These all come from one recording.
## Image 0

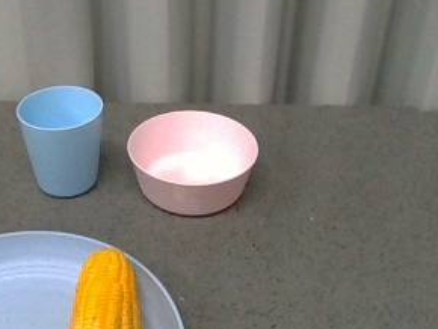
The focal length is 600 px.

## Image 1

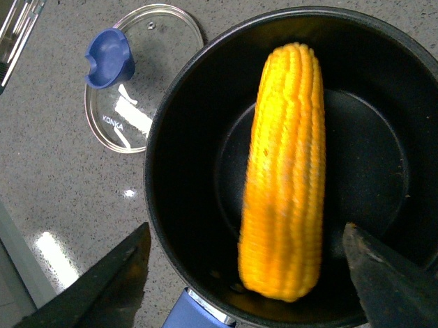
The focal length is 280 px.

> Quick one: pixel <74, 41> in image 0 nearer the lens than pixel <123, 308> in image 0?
no
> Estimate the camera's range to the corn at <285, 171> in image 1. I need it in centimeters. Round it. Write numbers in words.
seventeen centimetres
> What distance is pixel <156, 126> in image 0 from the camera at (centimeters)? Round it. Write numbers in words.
fifty-nine centimetres
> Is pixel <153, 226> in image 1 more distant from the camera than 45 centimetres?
no
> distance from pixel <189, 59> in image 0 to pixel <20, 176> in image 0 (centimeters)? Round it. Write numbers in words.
twenty-five centimetres
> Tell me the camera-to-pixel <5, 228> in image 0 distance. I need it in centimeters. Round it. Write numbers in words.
fifty-one centimetres
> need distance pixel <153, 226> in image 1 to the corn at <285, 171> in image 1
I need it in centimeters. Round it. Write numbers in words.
nine centimetres
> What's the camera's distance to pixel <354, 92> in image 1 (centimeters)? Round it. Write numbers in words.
twenty centimetres
